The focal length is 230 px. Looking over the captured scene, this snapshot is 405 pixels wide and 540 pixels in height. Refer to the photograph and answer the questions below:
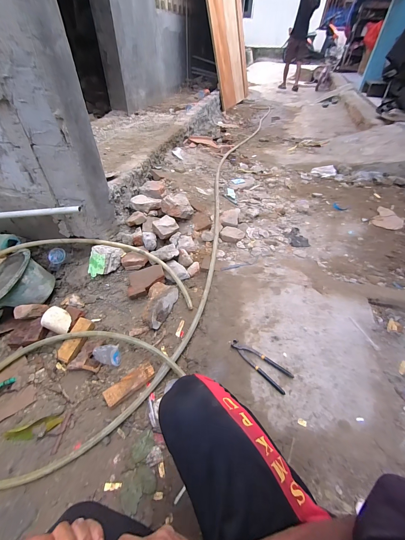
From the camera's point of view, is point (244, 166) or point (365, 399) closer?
point (365, 399)

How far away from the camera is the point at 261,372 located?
774 millimetres

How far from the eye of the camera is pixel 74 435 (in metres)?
0.712

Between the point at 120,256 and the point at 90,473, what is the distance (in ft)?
2.480

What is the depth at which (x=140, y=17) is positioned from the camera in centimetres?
197.8

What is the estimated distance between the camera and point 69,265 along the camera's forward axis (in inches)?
43.45

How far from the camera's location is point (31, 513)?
602mm

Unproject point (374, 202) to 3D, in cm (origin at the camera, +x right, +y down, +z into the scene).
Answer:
(105.3, -41.4, 143.5)

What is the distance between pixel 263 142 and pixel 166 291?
2124 millimetres

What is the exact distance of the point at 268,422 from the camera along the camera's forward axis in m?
0.710

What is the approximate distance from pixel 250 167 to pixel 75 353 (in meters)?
1.654

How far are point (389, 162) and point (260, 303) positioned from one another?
166.7cm

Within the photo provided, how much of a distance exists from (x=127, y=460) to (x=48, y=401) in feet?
1.091

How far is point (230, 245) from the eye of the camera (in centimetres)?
118.7

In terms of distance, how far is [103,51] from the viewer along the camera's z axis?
1.822m

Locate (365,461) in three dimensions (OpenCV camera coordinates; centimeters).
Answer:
(44.1, 51.9, 63.7)

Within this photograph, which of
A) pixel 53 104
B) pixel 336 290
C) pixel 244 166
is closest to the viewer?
pixel 53 104

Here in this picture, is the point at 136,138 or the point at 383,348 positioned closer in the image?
the point at 383,348

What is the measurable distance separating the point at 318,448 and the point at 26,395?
93.4 centimetres

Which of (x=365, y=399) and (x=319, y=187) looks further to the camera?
(x=319, y=187)

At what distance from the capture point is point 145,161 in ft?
4.329

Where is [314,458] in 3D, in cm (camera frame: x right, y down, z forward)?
(31.2, 52.6, 65.4)

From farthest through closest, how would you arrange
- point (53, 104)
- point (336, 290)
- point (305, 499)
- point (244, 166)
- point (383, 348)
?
1. point (244, 166)
2. point (336, 290)
3. point (383, 348)
4. point (53, 104)
5. point (305, 499)
